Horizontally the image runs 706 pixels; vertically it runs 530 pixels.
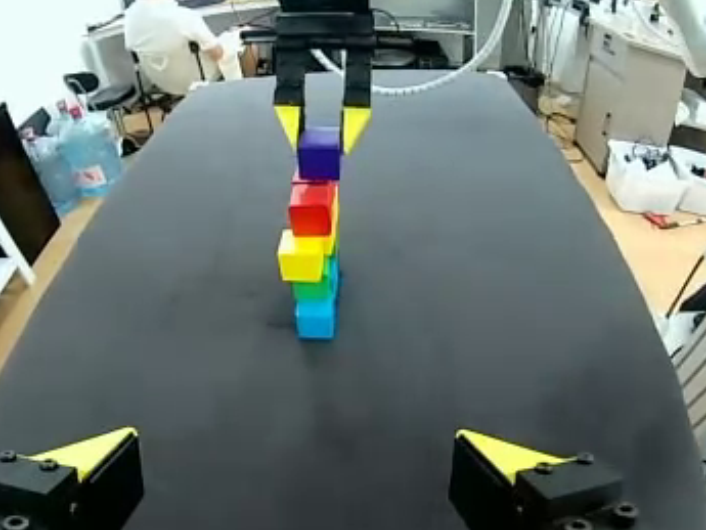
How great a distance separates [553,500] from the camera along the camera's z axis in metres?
0.066

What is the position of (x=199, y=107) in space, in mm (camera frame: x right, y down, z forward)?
(-297, -318, 780)

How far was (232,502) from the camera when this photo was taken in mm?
265

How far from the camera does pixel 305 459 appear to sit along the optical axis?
0.958ft

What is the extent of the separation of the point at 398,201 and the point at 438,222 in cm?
6.0

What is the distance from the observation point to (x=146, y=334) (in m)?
0.377

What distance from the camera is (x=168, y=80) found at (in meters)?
1.986

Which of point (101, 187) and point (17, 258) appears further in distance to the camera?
point (101, 187)

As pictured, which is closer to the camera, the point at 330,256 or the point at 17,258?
the point at 330,256

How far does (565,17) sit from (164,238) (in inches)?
105.12

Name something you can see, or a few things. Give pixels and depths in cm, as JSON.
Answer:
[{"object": "red cubes", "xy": [314, 207], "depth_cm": 32.4}, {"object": "purple cube", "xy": [320, 152], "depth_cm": 31.3}]

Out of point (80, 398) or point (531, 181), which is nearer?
point (80, 398)

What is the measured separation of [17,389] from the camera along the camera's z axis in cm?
32.0

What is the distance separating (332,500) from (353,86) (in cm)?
30.3

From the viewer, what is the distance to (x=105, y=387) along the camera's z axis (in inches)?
13.01

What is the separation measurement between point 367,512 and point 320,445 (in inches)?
2.51

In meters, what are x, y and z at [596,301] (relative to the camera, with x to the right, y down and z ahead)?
(0.251, 0.035, 0.391)

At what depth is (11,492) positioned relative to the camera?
2.09 inches
